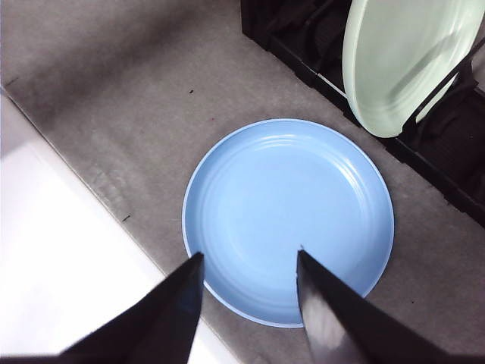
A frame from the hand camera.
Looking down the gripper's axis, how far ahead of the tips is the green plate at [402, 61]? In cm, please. 25.2 centimetres ahead.
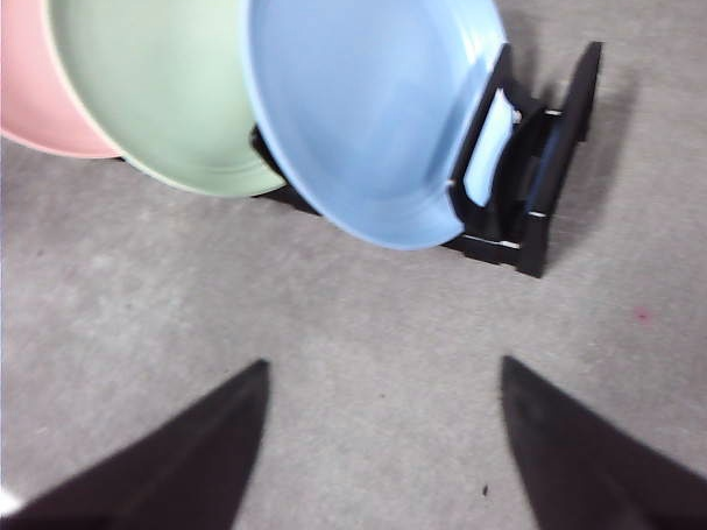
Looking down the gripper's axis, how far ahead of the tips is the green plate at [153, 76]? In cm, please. 24.3 centimetres ahead.
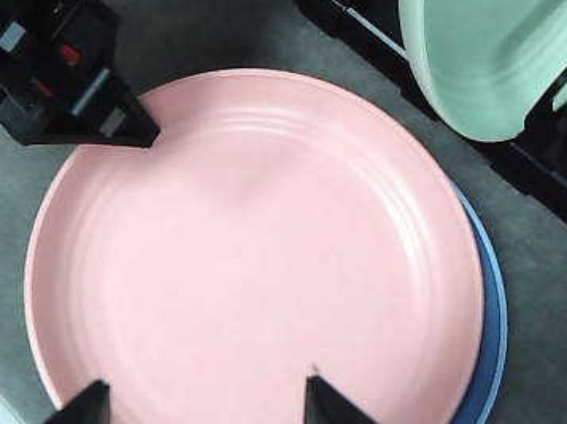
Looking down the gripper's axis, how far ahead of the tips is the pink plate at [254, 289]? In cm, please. 20.2 centimetres ahead.
